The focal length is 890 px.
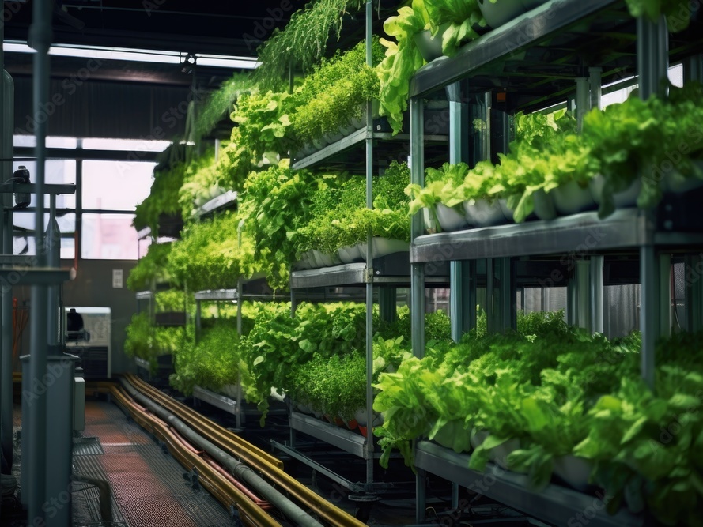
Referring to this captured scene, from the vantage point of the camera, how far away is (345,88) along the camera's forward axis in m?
5.69

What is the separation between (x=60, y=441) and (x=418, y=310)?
2.07 meters

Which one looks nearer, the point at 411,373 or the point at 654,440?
the point at 654,440

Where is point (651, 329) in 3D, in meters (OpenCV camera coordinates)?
(0.99, 0.22, 2.91)

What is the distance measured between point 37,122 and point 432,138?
296cm

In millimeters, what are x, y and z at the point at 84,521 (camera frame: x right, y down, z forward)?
(-1725, 1669, 5778)

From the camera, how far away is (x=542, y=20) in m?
3.38

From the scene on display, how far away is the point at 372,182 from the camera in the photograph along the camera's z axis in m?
6.06

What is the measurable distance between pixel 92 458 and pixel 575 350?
6.12 meters

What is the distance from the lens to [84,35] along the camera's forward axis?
31.3 feet

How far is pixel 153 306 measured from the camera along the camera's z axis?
13744 mm

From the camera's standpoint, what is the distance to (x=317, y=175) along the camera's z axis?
740cm

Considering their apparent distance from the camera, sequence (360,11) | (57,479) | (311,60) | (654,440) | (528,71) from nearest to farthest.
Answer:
(654,440)
(57,479)
(528,71)
(360,11)
(311,60)

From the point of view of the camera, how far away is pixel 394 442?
4848 mm

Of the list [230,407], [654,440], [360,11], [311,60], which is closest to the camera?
[654,440]

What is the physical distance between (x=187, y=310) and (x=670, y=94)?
916 centimetres

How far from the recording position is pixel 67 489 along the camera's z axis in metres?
3.29

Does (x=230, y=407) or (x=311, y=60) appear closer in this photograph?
(x=311, y=60)

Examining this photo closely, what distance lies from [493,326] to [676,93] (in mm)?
2537

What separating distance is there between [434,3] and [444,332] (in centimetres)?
269

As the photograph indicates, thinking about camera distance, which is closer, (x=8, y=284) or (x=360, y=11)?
(x=8, y=284)

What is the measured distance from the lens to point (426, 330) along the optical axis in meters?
6.17

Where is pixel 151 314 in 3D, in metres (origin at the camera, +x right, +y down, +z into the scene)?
(-3.06, 0.77, 13.66)
